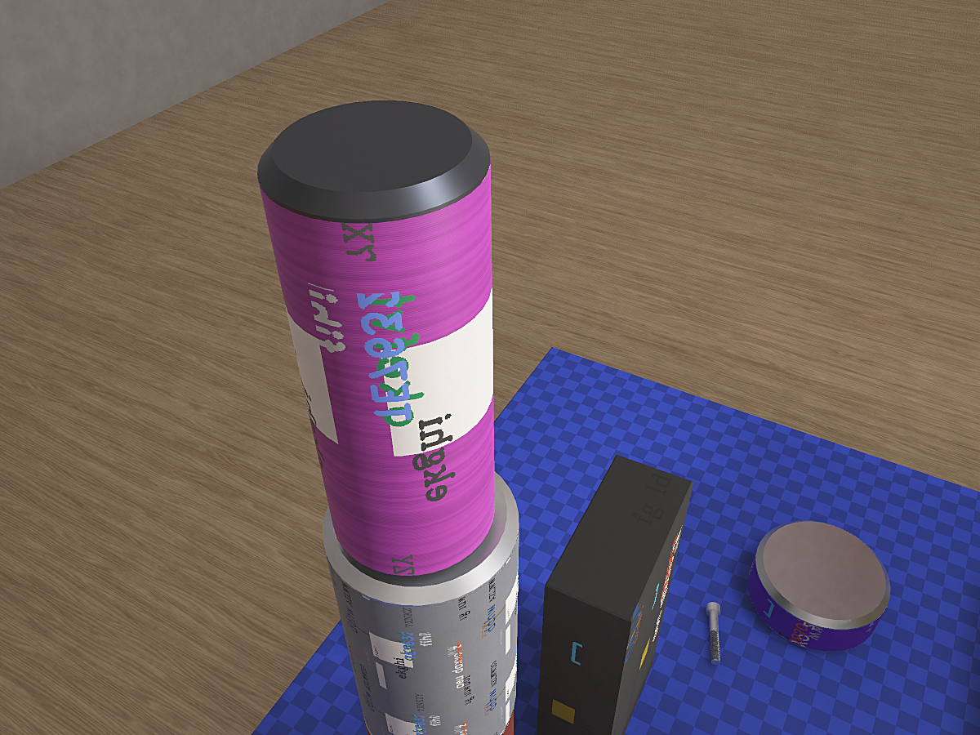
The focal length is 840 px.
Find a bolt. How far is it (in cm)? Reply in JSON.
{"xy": [714, 631], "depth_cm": 54.7}
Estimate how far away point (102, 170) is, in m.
2.738
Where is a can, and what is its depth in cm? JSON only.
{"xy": [818, 585], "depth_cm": 54.0}
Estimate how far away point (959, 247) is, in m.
2.343
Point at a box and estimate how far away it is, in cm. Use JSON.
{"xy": [609, 601], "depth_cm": 36.7}
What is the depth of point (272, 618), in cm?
148.5
